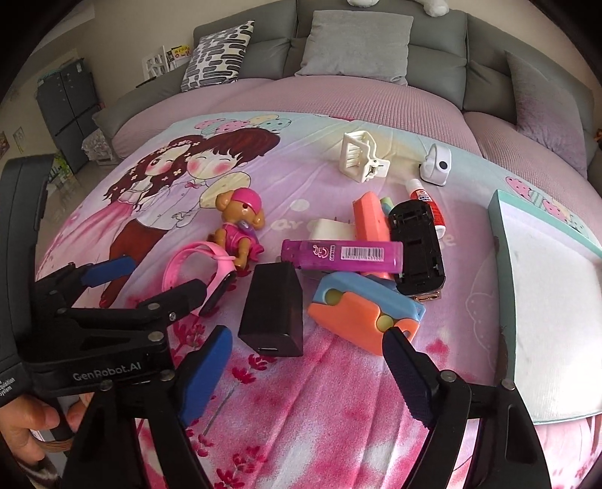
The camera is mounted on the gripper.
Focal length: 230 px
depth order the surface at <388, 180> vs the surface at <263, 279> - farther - the surface at <388, 180>
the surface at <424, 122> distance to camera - 37 cm
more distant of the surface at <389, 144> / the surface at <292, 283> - the surface at <389, 144>
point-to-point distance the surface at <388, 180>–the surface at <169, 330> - 27 cm
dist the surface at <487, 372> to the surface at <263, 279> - 18 cm
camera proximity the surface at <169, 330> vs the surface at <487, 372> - the surface at <487, 372>
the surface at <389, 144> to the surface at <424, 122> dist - 20 cm
